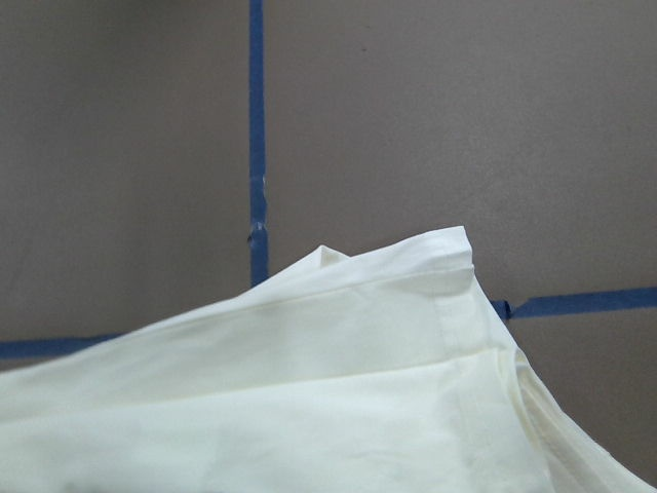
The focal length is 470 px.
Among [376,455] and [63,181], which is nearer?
[376,455]

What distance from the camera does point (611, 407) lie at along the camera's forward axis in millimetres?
215

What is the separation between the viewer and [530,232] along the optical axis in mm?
253

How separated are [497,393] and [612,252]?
9.8 centimetres

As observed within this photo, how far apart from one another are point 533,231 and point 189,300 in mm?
188

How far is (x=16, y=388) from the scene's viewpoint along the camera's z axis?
238mm

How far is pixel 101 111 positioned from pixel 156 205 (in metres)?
0.092

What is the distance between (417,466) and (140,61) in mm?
315

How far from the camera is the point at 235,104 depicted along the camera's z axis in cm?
31.3

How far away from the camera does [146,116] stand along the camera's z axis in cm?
31.6

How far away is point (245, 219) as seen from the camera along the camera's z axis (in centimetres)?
27.5

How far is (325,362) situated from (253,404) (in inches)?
1.55

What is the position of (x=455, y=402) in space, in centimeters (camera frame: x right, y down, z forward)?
(5.7, 7.1, 21.5)

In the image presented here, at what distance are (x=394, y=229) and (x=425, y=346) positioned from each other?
0.068m

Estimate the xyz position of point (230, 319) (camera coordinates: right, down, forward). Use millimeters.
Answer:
(-50, 38, 240)

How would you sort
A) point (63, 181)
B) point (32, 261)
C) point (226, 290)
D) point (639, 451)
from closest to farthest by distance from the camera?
point (639, 451), point (226, 290), point (32, 261), point (63, 181)

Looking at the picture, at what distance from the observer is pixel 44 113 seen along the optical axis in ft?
1.074

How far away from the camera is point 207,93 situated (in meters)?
0.319

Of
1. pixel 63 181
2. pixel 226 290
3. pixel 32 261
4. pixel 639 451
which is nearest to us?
pixel 639 451

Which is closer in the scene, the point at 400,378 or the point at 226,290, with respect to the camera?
the point at 400,378

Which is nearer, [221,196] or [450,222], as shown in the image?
[450,222]

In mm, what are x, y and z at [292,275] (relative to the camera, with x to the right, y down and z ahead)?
(-20, 16, 251)

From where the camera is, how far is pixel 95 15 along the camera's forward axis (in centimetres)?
36.4
